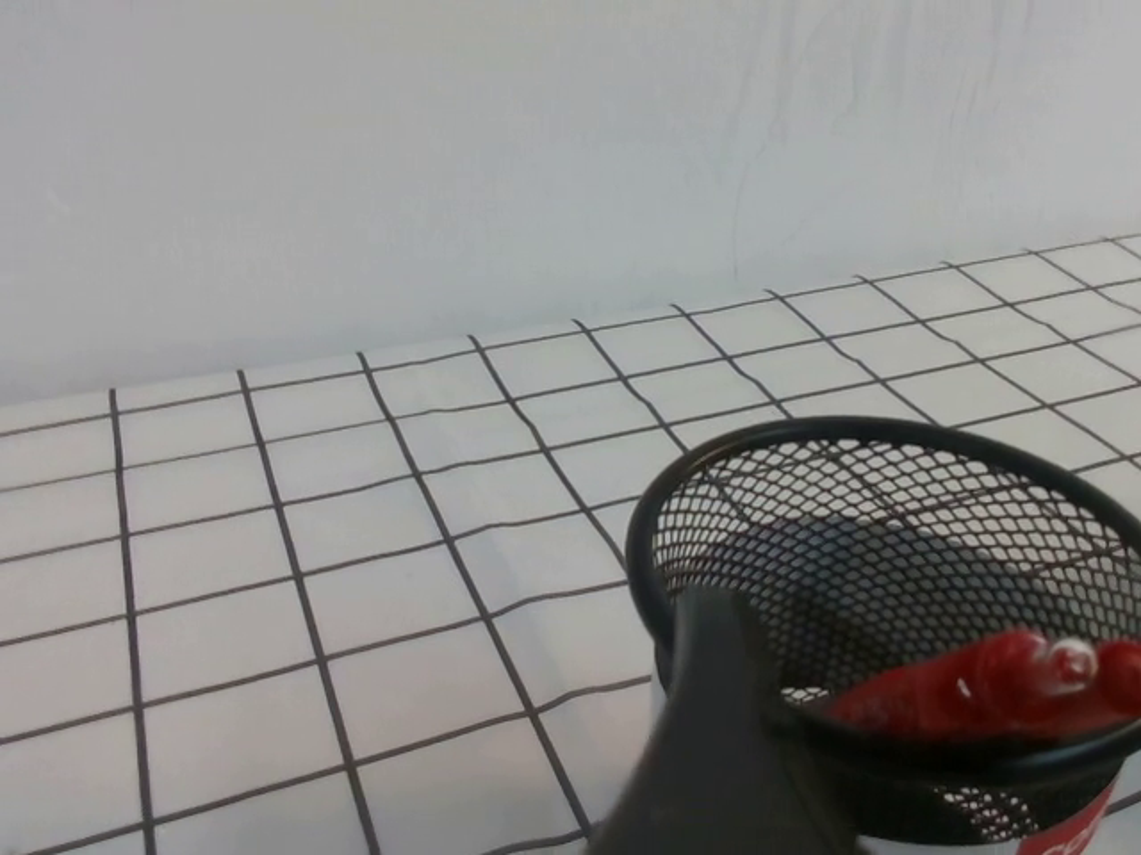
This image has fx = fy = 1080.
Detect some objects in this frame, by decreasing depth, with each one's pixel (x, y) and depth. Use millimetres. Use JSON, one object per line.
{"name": "black mesh basket", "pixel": [861, 549], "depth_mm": 230}
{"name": "red plastic object", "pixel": [1009, 681], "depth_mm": 128}

